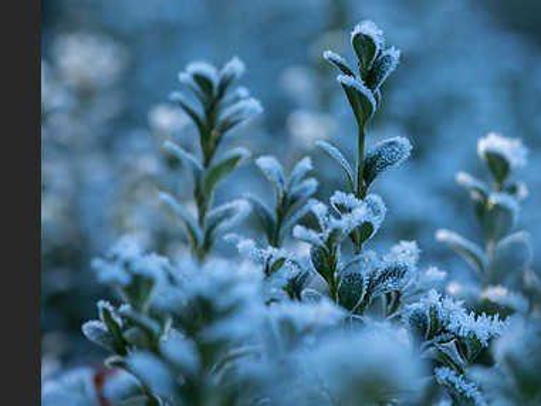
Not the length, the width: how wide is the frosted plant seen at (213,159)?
0.9 inches.
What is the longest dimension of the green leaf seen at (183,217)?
0.6 inches.
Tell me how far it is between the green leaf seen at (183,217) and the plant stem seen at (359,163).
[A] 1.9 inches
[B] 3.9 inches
A
